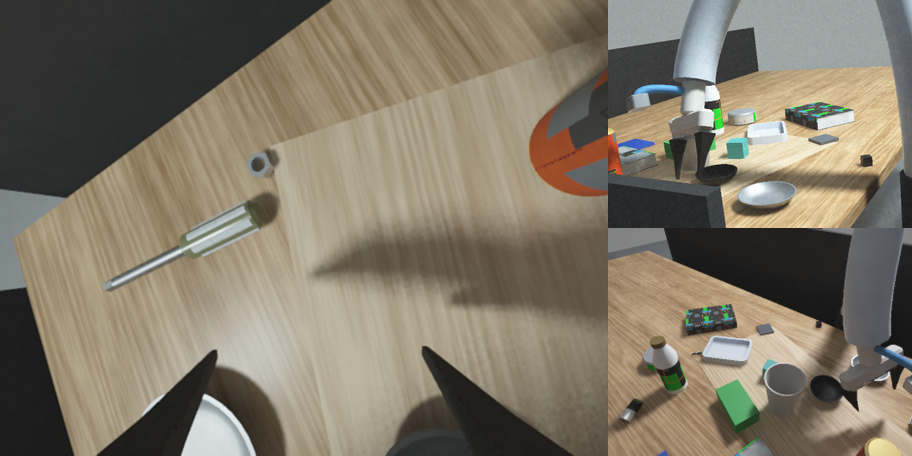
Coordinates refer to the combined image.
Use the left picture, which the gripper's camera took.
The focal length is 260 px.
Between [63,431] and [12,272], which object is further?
[12,272]

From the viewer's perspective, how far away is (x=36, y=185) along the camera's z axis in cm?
30.3

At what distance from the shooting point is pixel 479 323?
15.0 centimetres

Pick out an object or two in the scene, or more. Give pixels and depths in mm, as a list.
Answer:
- nut [255,162]: 189 mm
- screwdriver [200,240]: 180 mm

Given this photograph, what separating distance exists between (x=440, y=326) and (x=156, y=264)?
0.20 m

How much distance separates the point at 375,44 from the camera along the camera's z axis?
174mm

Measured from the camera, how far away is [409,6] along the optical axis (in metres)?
0.17

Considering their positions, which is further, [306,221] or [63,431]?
[63,431]

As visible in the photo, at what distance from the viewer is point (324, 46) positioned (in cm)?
18.4

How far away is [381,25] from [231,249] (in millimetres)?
184

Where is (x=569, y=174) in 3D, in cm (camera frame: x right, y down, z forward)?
(12.3, -2.5, 12.3)

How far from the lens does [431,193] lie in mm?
160

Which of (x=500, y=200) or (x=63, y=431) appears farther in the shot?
(x=63, y=431)

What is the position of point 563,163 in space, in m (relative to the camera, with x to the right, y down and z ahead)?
(0.120, -0.030, 0.122)

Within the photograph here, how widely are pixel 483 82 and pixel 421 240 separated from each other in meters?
0.10

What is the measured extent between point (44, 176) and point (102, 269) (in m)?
0.16

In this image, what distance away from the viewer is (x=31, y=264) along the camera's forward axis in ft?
0.83

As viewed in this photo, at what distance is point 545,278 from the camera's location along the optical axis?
0.14 meters
